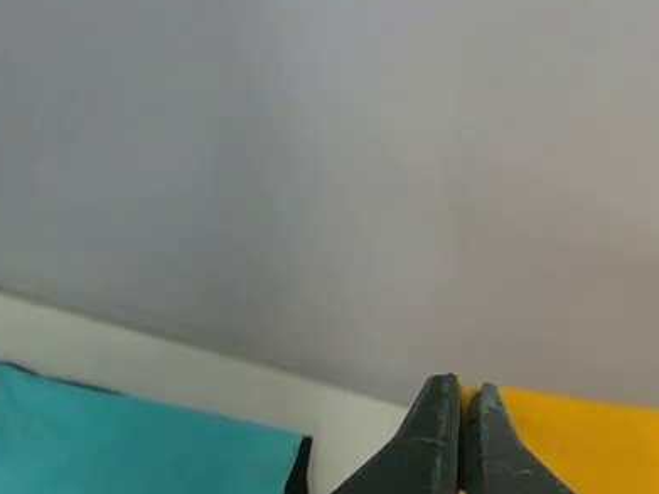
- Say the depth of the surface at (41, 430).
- 50.7 centimeters
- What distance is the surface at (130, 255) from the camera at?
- 57.7 centimeters
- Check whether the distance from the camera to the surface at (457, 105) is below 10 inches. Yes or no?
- No
